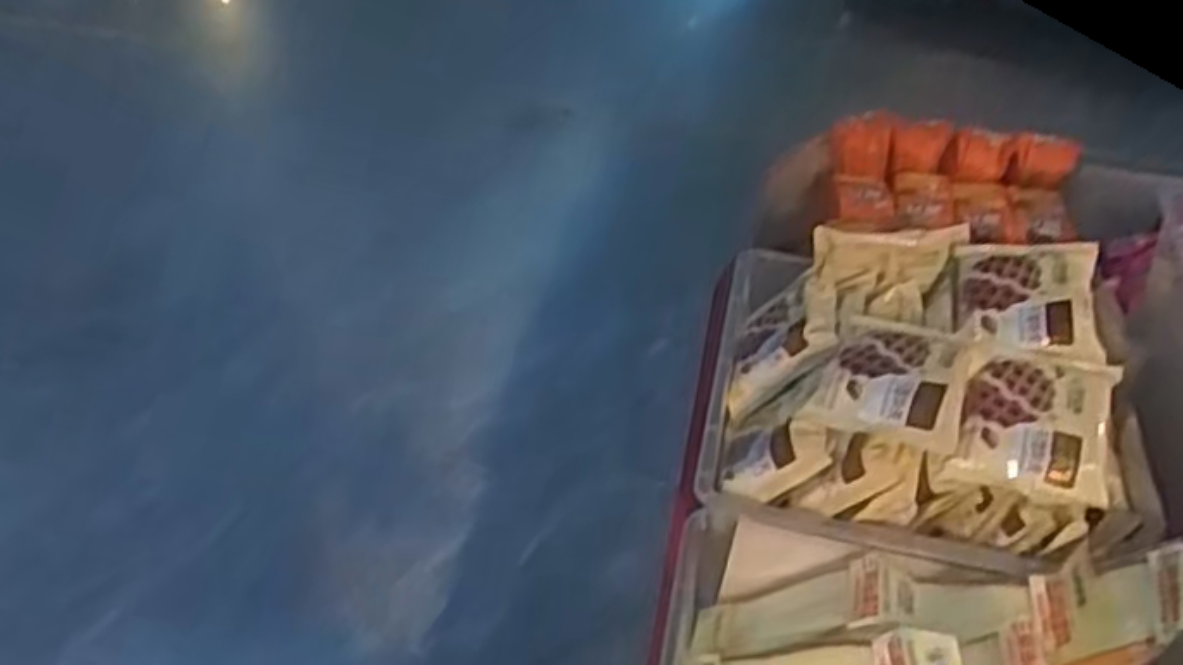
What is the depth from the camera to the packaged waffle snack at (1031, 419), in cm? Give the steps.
Opposite edges: (942, 467), (1110, 496)
Real size across the view ≈ 11.3 cm
Size in pixels = √((1110 - 942)² + (496 - 467)²) = 170 px
Focal length ≈ 1150 px
Depth = focal length · real size / size in pixels = 1150 · 11.3 / 170 = 76.4 cm
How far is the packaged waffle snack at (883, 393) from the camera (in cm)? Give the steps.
Opposite edges: (796, 411), (954, 448)
Real size across the view ≈ 11.0 cm
Size in pixels = √((954 - 796)² + (448 - 411)²) = 162 px
Depth = focal length · real size / size in pixels = 1150 · 11.0 / 162 = 78.1 cm
